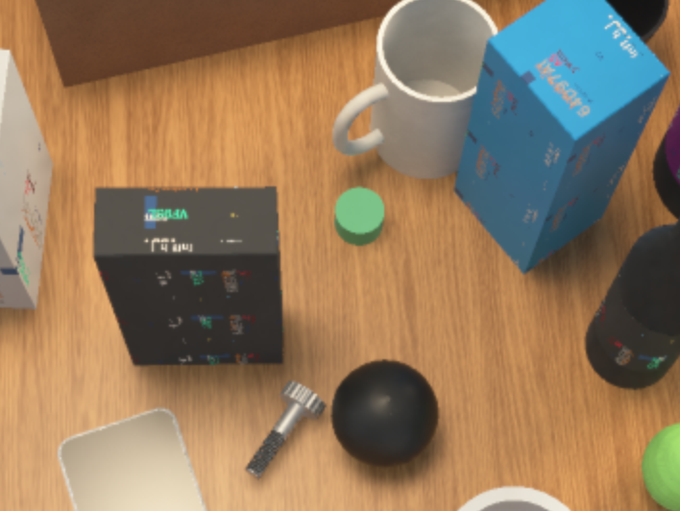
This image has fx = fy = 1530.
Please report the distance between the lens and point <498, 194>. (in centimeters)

96.4 centimetres

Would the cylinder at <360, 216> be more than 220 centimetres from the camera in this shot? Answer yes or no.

no

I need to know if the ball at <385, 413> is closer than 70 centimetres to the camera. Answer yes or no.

no

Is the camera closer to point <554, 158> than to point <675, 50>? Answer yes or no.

yes

